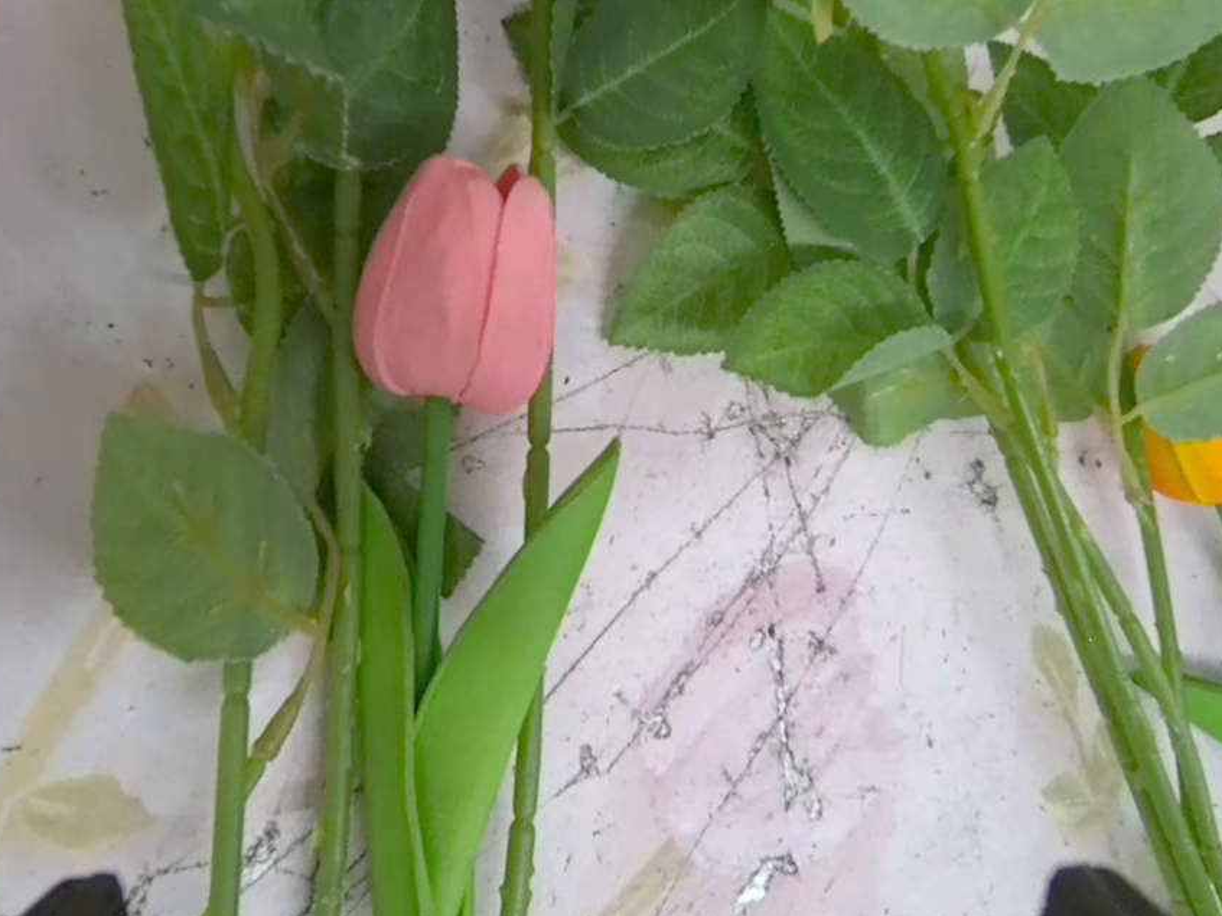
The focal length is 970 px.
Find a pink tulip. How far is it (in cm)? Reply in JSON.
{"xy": [462, 290], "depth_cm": 17.2}
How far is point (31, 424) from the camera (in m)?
0.176
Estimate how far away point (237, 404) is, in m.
0.183
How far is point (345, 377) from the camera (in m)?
0.185
